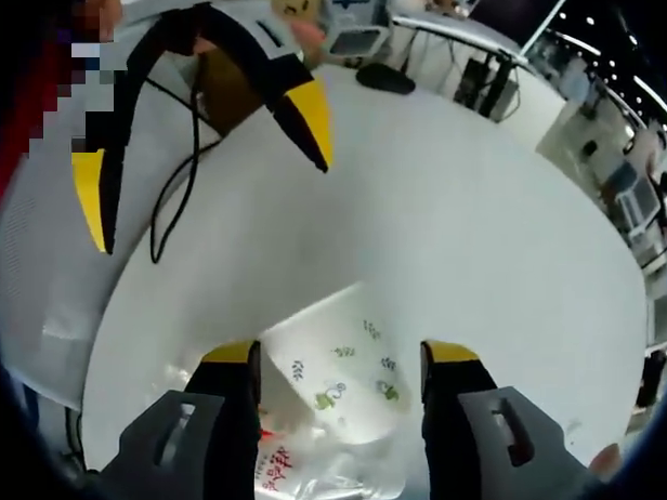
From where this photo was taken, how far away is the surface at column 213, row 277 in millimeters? 167 millimetres or so.
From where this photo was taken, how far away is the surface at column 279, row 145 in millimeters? 229 millimetres or so.
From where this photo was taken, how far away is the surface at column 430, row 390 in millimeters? 71 millimetres or so.
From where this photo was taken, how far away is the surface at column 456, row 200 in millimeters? 207 millimetres or so.
